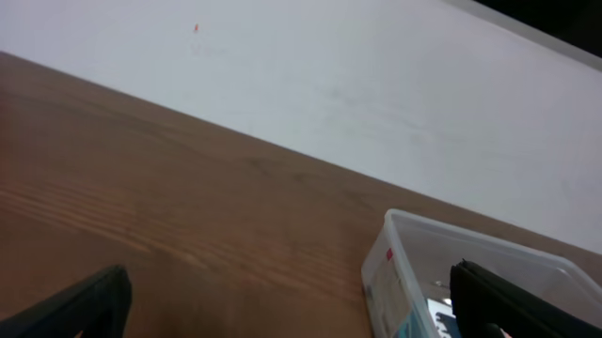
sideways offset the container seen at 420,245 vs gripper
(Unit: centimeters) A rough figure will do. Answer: right: 16 centimeters
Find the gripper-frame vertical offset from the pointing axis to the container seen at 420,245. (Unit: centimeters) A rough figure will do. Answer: down: 19 centimeters
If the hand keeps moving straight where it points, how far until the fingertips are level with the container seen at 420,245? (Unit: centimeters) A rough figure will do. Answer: 25 centimeters
